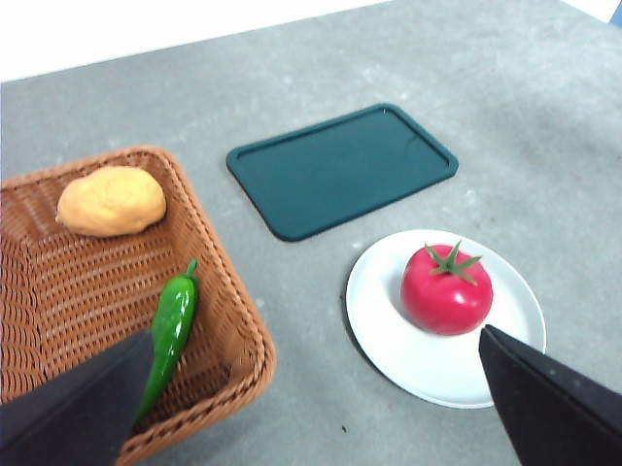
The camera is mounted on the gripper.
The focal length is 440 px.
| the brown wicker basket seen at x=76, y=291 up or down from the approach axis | down |
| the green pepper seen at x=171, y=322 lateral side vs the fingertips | left |
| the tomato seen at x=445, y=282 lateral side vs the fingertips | right |
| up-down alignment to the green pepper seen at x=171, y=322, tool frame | 4.9 inches down |
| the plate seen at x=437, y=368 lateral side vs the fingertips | right |
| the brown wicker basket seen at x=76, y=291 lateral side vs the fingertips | left |
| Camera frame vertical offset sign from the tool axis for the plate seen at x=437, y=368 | down |
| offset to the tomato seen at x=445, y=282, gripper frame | 4.3 inches right / 4.0 inches down / 9.3 inches forward |
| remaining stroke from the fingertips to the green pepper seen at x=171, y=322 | 8.2 inches |
